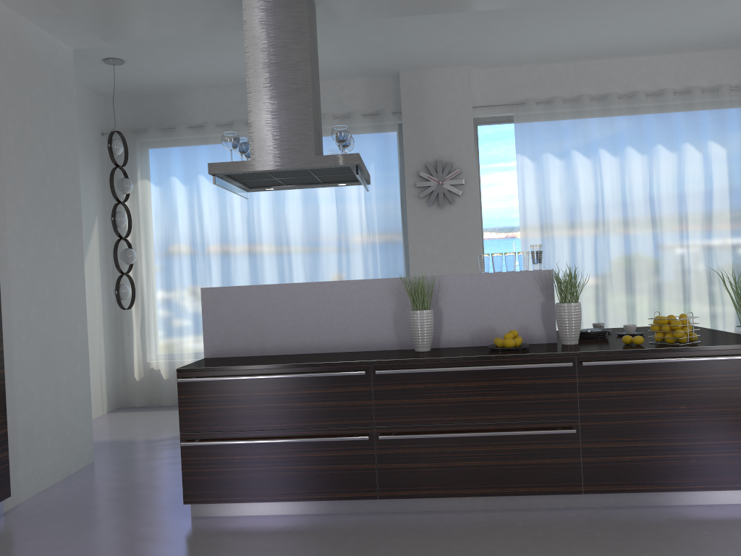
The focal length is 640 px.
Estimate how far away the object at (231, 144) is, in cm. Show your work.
Endpoints: (230, 131), (230, 154)
Actual size: about 15.5 cm
Size in pixels = 154 - 131 = 23 px
Depth = focal length * actual size / size in pixels = 640 * 15.5 / 23 = 431.3 cm
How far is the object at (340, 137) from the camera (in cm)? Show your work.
Endpoints: (333, 126), (345, 153)
Actual size: about 19.3 cm
Size in pixels = sqrt((345 - 333)^2 + (153 - 126)^2) = 30 px
Depth = focal length * actual size / size in pixels = 640 * 19.3 / 30 = 411.7 cm
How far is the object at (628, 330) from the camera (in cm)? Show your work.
Endpoints: (616, 333), (644, 333)
Actual size: about 17.6 cm
Size in pixels = 644 - 616 = 28 px
Depth = focal length * actual size / size in pixels = 640 * 17.6 / 28 = 402.3 cm
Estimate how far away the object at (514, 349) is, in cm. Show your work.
Endpoints: (488, 348), (528, 346)
Actual size: about 23.2 cm
Size in pixels = sqrt((528 - 488)^2 + (348 - 346)^2) = 40 px
Depth = focal length * actual size / size in pixels = 640 * 23.2 / 40 = 371.2 cm
